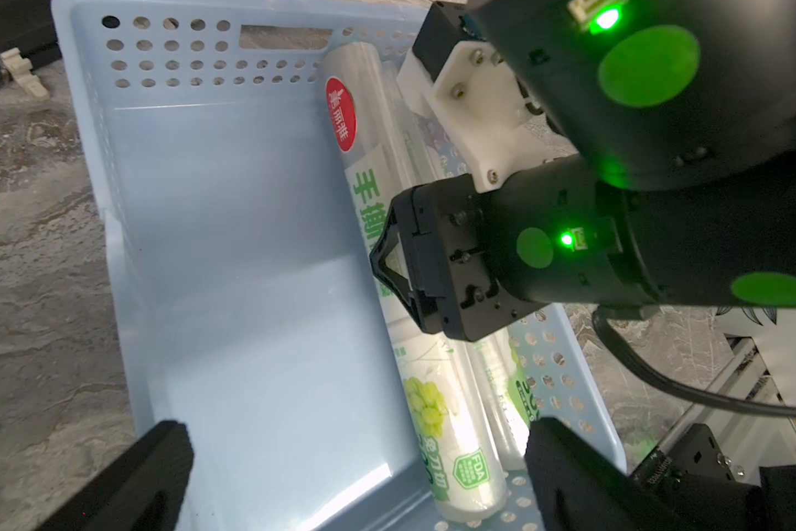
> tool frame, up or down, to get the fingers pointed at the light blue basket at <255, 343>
In gripper coordinates, the vertical direction toward the light blue basket at <255, 343> is down.
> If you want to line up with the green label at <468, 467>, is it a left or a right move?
To grasp the green label at <468, 467>, the jaws have to slide right.
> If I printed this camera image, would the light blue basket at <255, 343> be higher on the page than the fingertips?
Yes.
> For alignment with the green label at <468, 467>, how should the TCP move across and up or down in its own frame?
In the end effector's frame, pointing the fingers straight at the green label at <468, 467> calls for a shift of 2.5 in to the right and 5.0 in down.
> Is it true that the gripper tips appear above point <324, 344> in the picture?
No.
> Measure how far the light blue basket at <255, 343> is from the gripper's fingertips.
The straight-line distance between the gripper tips and the light blue basket at <255, 343> is 6.3 in.
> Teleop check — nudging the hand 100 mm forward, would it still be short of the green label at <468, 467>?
No.
